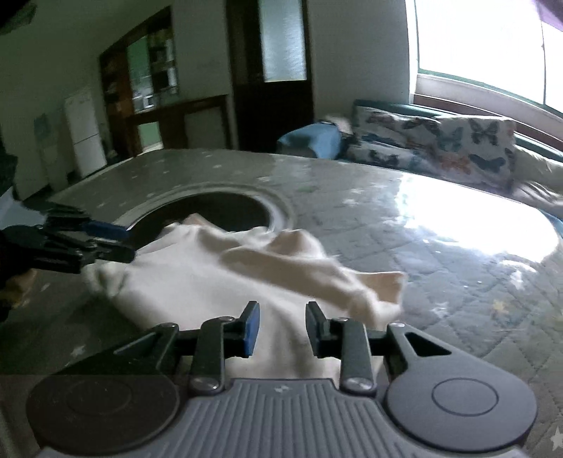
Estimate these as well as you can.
Need depth of the table at [440, 247] from the camera. Report lengths in meters.
Approx. 0.28 meters.
Does the dark door at [274, 88] lie farther from the camera than the point at [120, 79]?
No.
Checking: how far is the point at [413, 132] from my camera right now (meters)?
Approx. 1.38 meters.
Can you tell me whether the point at [190, 70] or the point at [255, 221] is closer to the camera?
The point at [255, 221].
how far between the point at [478, 184] and the point at [190, 70]
Report lengths in meters.
Approx. 2.80 meters.
